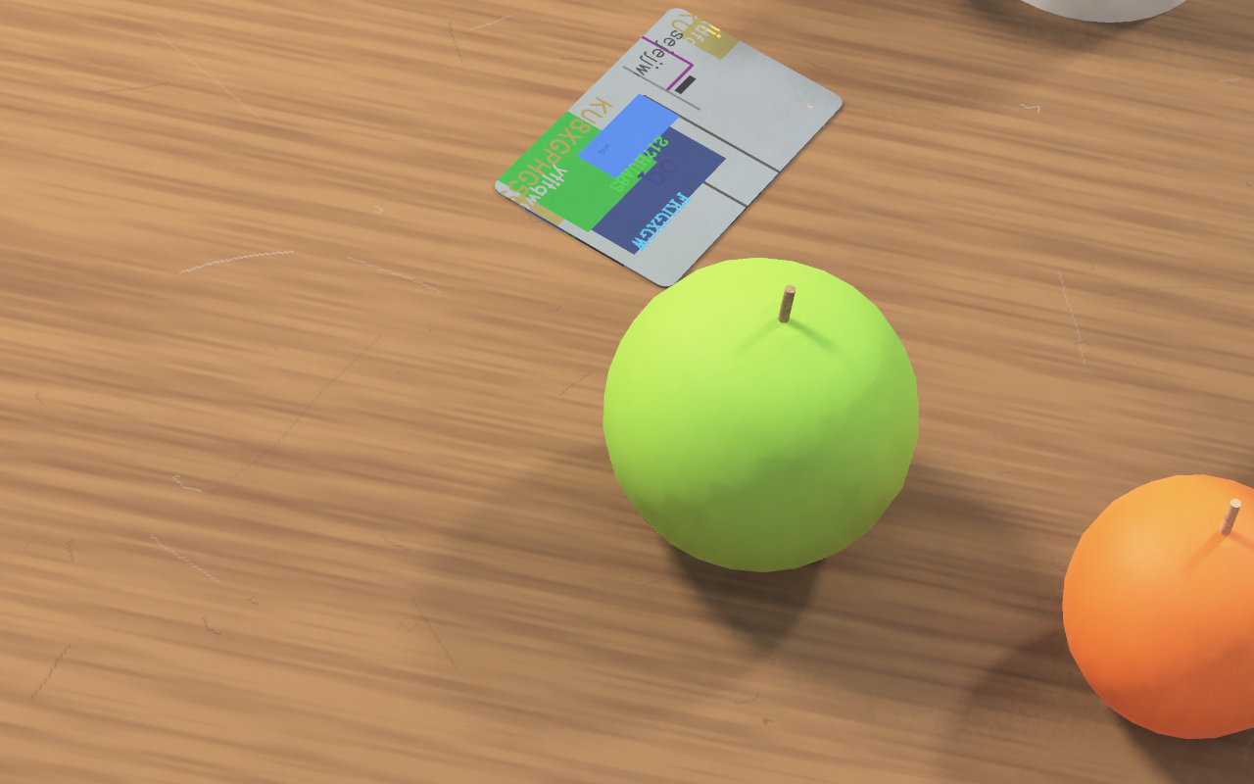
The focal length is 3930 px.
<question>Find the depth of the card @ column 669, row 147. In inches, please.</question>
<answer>About 39.5in</answer>
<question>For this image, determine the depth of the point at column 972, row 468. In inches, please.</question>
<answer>About 37.3in</answer>
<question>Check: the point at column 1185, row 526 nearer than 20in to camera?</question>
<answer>No</answer>
